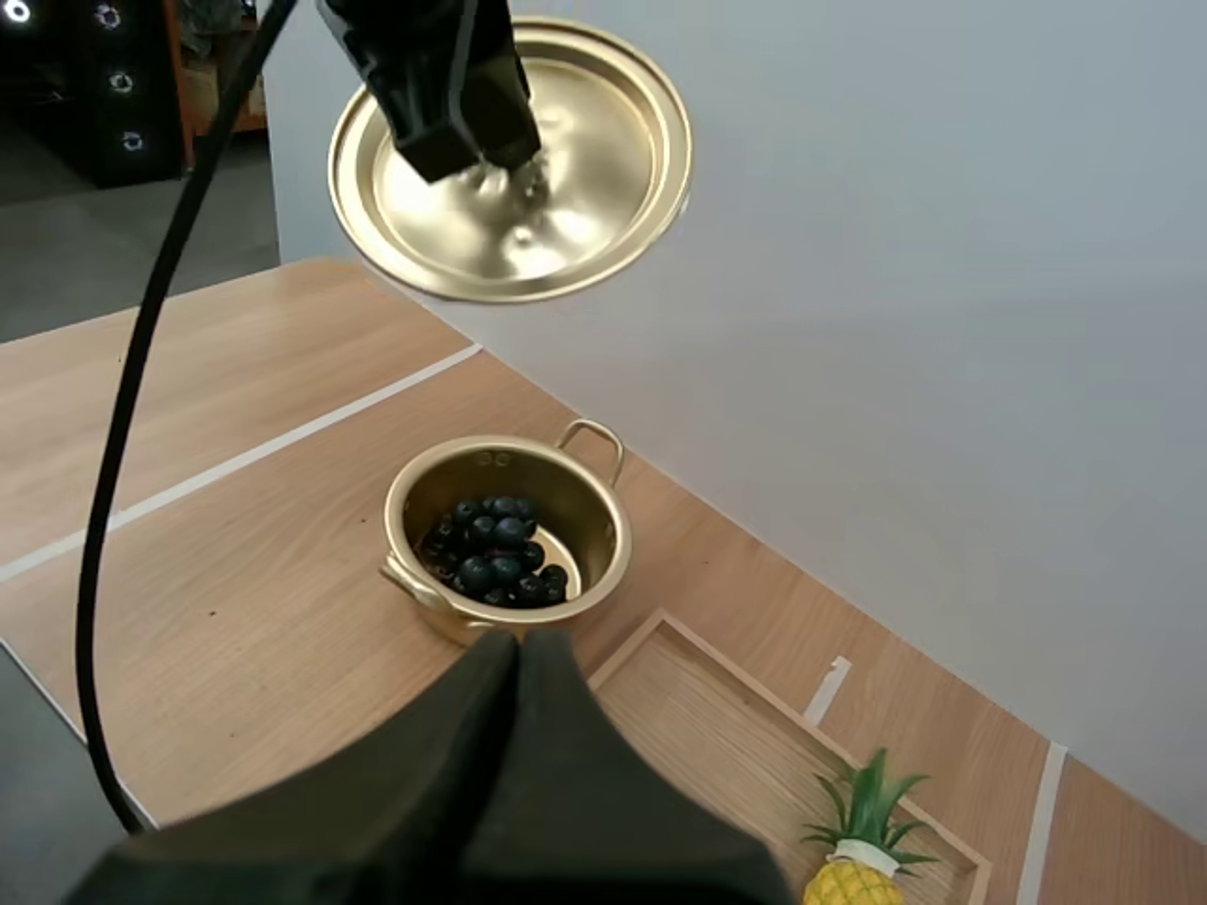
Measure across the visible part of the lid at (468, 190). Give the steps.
Actual size ≈ 16.8 cm
Edges: (353, 244), (678, 94)
Apparent size = √((678 - 353)² + (244 - 94)²) = 358 px
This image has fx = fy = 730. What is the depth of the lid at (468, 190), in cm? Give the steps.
Distance from the camera = focal length × actual size / apparent size = 730 × 16.8 / 358 = 34.3 cm
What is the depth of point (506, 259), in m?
0.34
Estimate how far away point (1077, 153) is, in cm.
38.6
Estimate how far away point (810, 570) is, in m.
0.62
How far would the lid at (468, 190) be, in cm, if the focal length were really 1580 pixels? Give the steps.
Distance from the camera = focal length × actual size / apparent size = 1580 × 16.8 / 358 = 74.1 cm
